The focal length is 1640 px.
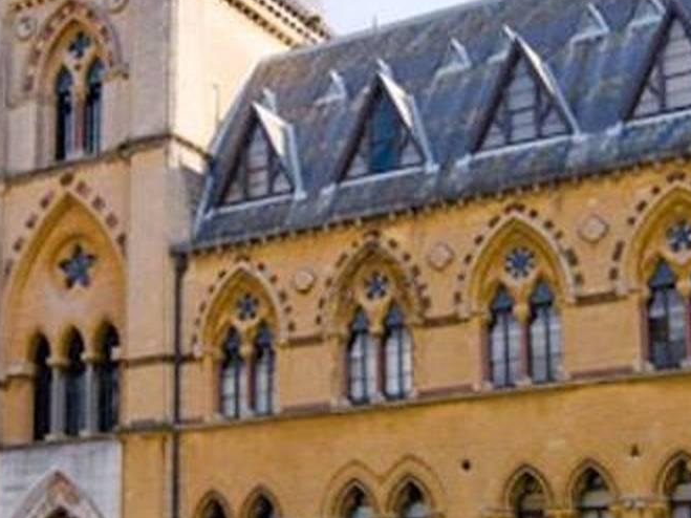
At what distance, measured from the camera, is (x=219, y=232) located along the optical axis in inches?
1417

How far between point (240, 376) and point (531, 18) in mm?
10018

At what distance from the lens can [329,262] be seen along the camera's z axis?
33995mm

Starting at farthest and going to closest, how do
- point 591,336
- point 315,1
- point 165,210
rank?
point 315,1 → point 165,210 → point 591,336

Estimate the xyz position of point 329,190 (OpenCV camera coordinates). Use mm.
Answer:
(-329, -1472, 35018)

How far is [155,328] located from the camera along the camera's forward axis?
118 feet

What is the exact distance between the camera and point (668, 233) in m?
29.9

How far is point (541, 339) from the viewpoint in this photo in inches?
1224

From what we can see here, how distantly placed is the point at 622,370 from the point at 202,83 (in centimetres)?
1338

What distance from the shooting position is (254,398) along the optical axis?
34669 mm

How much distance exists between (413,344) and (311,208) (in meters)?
4.30

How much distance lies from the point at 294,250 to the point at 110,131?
630cm

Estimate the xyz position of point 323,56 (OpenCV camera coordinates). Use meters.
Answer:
(-0.52, -4.89, 39.38)

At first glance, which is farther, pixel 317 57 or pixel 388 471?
pixel 317 57

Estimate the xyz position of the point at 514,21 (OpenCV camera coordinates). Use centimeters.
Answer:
(373, -525, 3594)

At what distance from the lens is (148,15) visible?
37934 mm

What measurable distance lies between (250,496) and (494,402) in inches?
237

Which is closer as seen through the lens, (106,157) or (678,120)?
(678,120)

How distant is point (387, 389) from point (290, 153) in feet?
21.8

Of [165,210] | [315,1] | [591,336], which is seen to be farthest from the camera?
[315,1]

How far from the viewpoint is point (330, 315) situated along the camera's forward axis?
111 feet

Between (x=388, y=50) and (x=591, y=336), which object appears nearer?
(x=591, y=336)

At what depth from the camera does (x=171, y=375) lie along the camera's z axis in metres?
35.4
